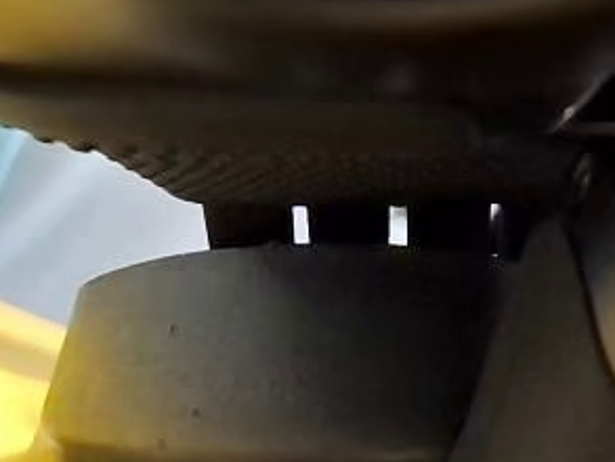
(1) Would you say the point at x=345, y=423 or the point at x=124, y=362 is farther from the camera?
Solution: the point at x=124, y=362
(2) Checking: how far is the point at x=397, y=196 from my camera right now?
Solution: 8.2 centimetres
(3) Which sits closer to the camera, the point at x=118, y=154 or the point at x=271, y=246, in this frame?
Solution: the point at x=118, y=154
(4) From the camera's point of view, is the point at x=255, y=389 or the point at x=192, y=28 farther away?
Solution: the point at x=255, y=389
